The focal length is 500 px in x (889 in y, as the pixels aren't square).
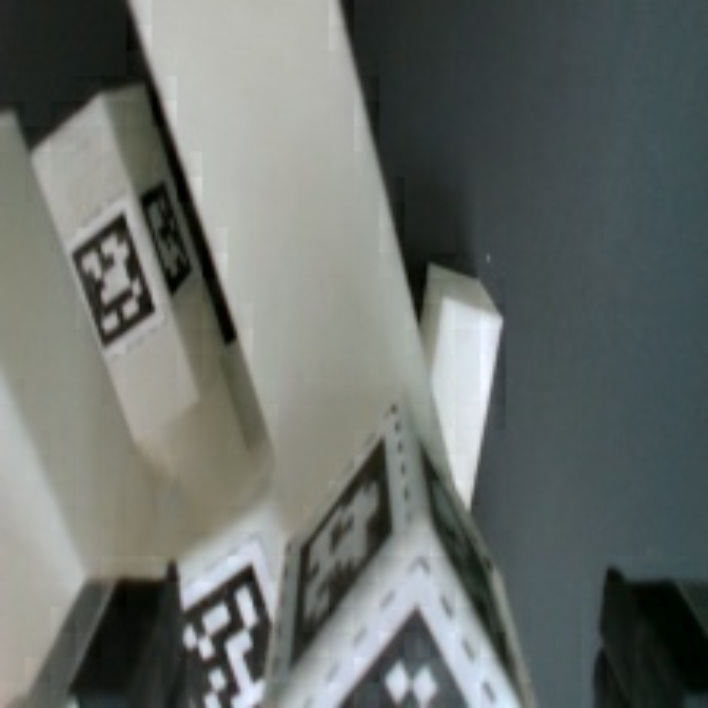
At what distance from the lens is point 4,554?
9.5 cm

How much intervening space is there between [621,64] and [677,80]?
2.3 cm

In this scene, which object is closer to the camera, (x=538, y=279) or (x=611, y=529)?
(x=538, y=279)

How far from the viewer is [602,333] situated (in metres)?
0.203

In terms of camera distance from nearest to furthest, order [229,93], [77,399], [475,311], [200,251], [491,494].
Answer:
1. [229,93]
2. [77,399]
3. [475,311]
4. [200,251]
5. [491,494]

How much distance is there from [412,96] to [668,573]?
16.6 cm

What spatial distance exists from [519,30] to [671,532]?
141 millimetres

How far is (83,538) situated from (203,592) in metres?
0.025

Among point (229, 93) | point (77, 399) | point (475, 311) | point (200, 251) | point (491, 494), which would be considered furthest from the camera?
point (491, 494)

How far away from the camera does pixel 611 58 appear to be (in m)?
0.184

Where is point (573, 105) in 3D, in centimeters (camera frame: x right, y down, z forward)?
(8.0, -5.1, 18.7)

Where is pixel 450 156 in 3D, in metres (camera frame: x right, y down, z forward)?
(0.034, -0.041, 0.188)

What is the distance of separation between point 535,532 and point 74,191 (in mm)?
190

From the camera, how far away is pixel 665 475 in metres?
0.215

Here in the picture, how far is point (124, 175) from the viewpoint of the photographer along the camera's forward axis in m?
0.152

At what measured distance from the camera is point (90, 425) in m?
0.109

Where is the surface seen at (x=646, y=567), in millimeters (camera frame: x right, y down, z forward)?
(128, 55, 223)

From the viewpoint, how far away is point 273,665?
7.7 cm

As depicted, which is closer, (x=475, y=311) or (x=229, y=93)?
(x=229, y=93)

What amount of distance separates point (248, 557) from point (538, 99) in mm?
145

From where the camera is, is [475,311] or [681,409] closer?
[475,311]

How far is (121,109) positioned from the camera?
0.157 metres

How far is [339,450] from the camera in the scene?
9.5 centimetres
